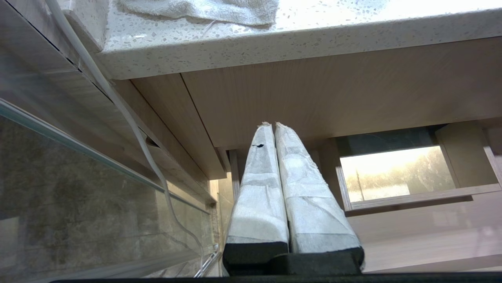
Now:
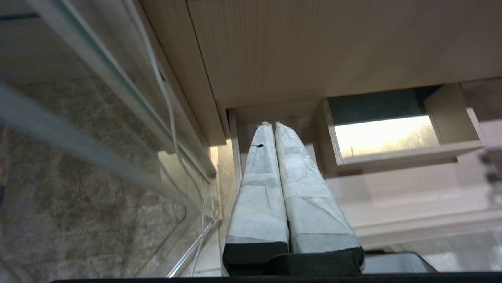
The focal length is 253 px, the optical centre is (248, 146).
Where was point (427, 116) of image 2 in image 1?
[439, 147]
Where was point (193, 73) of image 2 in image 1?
[189, 128]
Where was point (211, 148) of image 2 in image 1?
[210, 181]
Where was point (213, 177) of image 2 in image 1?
[213, 206]
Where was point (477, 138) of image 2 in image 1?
[496, 181]
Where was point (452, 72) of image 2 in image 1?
[471, 114]
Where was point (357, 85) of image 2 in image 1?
[367, 129]
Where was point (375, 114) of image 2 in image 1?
[384, 145]
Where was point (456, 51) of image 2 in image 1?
[478, 99]
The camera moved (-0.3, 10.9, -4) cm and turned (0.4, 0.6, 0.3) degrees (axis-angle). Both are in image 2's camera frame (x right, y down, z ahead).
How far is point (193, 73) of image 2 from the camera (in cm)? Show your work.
In image 1: (189, 128)
Lens distortion: small
Without the rotation = (189, 128) rotated by (-0.4, -0.6, -0.3) degrees = (186, 130)
Disparity in y = 130 - 73 = 57 px
Pixels from centre = 130 - 146 = -16 px
Depth = (focal length · move down - pixels from centre · move ahead) / disparity = (253 · 10.9 - (-16) · (-4)) / 57 = (2757.7 - 64) / 57 = 2693.7 / 57 = 47.3 cm
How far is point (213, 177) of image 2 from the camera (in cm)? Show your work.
In image 1: (213, 206)
Lens distortion: small
Without the rotation = (213, 206) rotated by (-0.4, -0.6, -0.3) degrees = (211, 208)
Disparity in y = 208 - 177 = 31 px
Pixels from centre = 208 - 146 = 62 px
Depth = (focal length · move down - pixels from centre · move ahead) / disparity = (253 · 10.9 - 62 · (-4)) / 31 = (2757.7 - (-248)) / 31 = 3005.7 / 31 = 97.0 cm
